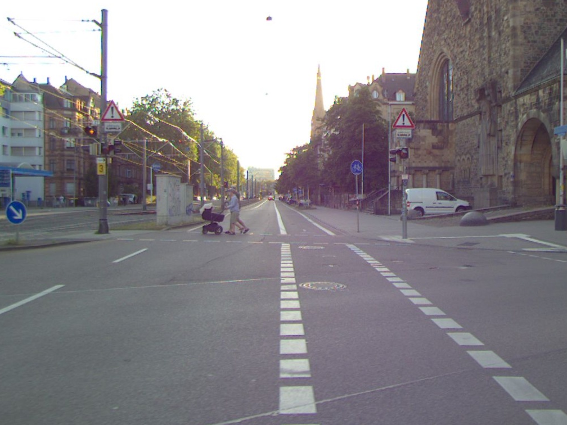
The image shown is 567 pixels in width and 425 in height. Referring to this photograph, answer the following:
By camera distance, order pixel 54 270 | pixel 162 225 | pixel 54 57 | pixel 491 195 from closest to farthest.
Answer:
1. pixel 54 270
2. pixel 54 57
3. pixel 162 225
4. pixel 491 195

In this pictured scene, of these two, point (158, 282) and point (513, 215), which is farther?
point (513, 215)

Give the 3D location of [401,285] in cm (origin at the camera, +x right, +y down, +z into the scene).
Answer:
(183, 108, 842)

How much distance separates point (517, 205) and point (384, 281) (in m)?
23.4

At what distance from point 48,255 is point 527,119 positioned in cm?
2629

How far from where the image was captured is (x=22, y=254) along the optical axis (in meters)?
12.6

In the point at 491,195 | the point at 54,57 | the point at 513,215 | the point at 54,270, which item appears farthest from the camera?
the point at 491,195

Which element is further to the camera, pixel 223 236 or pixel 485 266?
pixel 223 236

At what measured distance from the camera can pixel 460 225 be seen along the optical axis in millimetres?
21986

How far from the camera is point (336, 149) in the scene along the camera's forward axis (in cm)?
5546

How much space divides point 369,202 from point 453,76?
12.0 meters

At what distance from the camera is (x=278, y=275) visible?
949 centimetres

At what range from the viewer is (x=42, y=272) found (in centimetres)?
988

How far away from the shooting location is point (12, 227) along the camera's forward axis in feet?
71.2

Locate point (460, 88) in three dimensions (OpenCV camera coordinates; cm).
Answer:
(1295, -866, 3915)

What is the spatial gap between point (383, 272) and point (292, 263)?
201 centimetres

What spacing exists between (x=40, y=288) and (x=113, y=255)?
12.3ft

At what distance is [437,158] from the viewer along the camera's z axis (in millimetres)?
41455

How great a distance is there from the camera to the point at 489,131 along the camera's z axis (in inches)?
1329

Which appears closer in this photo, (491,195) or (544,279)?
(544,279)

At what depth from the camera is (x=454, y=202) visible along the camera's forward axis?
112ft

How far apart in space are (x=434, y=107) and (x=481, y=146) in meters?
14.3

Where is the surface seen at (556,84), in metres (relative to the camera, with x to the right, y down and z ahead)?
(13.31, -5.98, 25.85)
